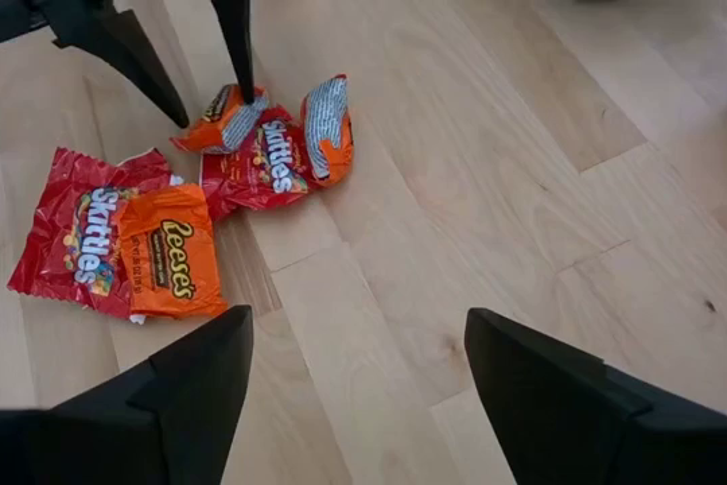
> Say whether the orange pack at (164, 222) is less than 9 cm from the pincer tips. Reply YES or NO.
NO.
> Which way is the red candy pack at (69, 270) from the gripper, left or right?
Left.
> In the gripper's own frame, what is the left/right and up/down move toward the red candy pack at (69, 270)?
Left 146 mm, then down 37 mm.
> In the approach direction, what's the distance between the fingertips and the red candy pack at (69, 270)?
114 mm.
